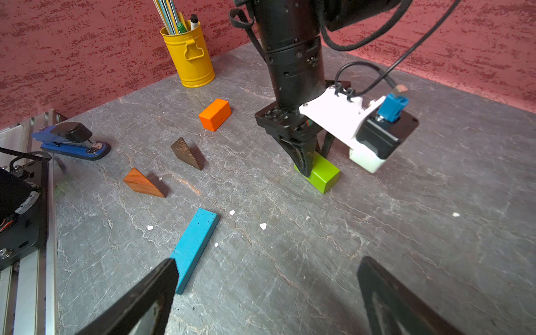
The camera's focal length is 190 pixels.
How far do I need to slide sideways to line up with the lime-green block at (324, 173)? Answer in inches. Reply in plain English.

The lateral shift required before the jaws line up with the lime-green block at (324, 173) is 3.1 inches right.

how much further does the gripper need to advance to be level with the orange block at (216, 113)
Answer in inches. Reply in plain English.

The orange block at (216, 113) lies ahead of the gripper tips, along the gripper axis, by 12.0 inches.

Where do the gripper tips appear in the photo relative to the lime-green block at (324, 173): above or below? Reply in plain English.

In the photo, the gripper tips are below the lime-green block at (324, 173).

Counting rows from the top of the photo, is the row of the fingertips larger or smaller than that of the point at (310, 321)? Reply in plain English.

The row number is smaller for the fingertips.

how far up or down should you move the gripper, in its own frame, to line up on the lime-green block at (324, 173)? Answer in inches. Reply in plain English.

The gripper's vertical error to the lime-green block at (324, 173), expressed in its own frame, is 1.4 inches down.

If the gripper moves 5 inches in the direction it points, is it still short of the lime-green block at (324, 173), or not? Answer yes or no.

Yes

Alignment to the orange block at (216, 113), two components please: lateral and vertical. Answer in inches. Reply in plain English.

For the TCP to aim directly at the orange block at (216, 113), the required in-plane correction is 3.8 inches left and 0.2 inches up.

